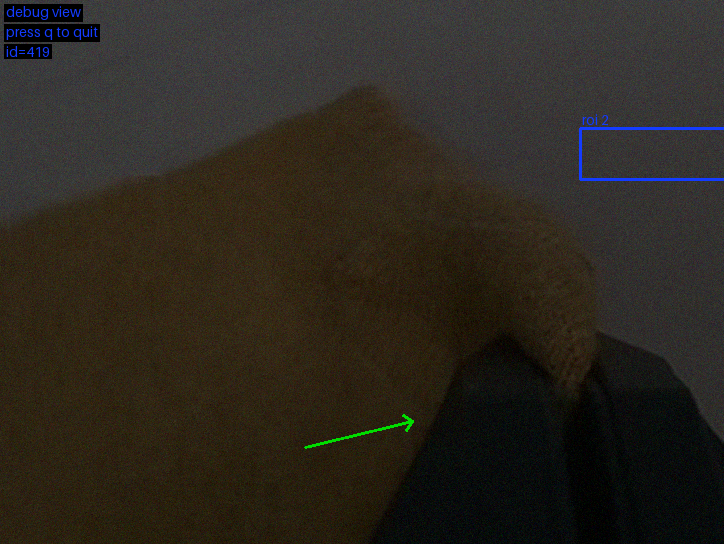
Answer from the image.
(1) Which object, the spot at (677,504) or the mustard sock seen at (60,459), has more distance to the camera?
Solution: mustard sock seen at (60,459)
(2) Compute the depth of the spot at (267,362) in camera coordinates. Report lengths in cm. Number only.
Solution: 10.6
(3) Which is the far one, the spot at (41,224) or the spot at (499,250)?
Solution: spot at (41,224)
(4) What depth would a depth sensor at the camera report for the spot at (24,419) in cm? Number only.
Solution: 10.7
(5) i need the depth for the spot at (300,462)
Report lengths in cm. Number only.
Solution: 9.7
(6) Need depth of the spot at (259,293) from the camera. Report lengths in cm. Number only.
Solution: 11.6
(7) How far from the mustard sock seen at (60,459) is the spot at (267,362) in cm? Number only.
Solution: 2.4
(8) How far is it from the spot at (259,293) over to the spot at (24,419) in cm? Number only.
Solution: 3.0
